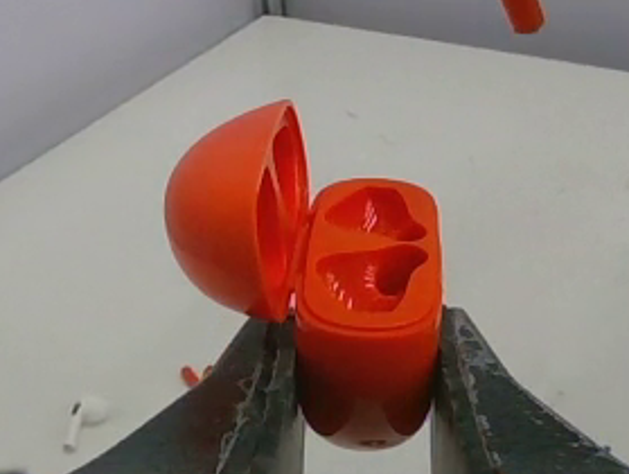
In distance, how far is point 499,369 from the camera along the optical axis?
114 mm

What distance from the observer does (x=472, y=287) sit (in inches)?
21.38

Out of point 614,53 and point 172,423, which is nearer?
point 172,423

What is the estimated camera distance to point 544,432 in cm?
9.1

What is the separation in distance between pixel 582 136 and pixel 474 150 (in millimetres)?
87

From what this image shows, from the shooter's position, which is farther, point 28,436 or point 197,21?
point 197,21

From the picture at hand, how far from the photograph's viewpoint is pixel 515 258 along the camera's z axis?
1.843ft

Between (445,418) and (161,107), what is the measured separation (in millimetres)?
705

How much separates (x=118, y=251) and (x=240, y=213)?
51.0 cm

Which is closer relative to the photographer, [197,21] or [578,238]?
[578,238]

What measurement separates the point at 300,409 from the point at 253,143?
0.039 metres

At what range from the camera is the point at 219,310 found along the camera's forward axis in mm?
549

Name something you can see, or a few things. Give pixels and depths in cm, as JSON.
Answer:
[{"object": "white earbud", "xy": [84, 414], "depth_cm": 47.9}, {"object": "case", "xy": [366, 294], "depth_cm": 12.7}]

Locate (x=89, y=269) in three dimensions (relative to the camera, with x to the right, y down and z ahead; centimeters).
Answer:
(-14.9, 2.2, 59.8)

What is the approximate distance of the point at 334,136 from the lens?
71.6cm

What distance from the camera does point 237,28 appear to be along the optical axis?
949 mm

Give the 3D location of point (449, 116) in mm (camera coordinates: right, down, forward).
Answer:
(112, -99, 723)

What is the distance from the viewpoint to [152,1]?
2.732 ft
